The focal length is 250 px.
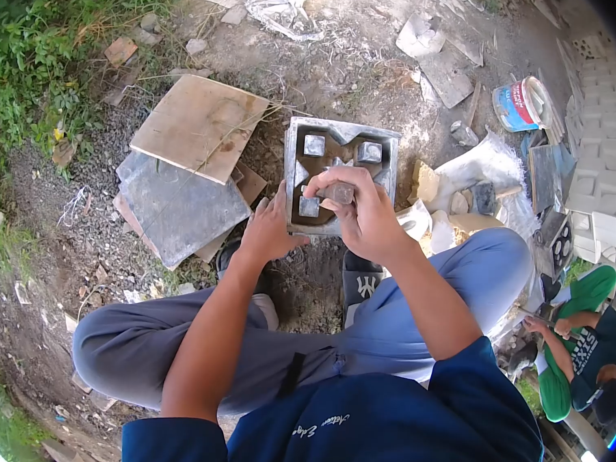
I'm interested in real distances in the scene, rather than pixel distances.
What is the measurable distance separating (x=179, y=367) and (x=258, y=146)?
0.51m

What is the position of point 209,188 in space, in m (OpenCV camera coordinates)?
(-0.215, -0.095, 0.514)

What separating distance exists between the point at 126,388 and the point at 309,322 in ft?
1.71

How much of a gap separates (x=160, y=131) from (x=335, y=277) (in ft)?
1.85

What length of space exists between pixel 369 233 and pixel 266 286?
436 millimetres

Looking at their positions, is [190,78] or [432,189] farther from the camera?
[432,189]

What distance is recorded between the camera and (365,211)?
242mm

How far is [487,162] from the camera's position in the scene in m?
0.66

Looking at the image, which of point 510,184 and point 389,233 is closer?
point 389,233

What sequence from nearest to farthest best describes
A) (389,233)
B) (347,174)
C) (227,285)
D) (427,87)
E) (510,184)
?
(347,174)
(389,233)
(227,285)
(427,87)
(510,184)

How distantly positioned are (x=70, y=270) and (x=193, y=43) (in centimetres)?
78.2

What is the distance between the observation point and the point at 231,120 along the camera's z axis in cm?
49.9

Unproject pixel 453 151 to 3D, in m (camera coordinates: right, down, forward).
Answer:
(0.448, -0.244, 0.644)

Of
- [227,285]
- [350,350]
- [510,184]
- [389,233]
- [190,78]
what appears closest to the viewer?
[389,233]

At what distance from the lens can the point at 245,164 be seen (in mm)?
578

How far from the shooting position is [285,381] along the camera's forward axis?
14.84 inches

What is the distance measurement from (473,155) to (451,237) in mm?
302

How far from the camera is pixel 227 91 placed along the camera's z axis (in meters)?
0.51

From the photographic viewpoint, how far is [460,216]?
26.01 inches

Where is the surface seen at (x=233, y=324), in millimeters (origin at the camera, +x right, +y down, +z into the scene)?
(-97, 123, 303)

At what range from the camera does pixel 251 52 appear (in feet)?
1.73

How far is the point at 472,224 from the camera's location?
2.024ft

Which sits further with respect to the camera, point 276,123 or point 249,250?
point 276,123
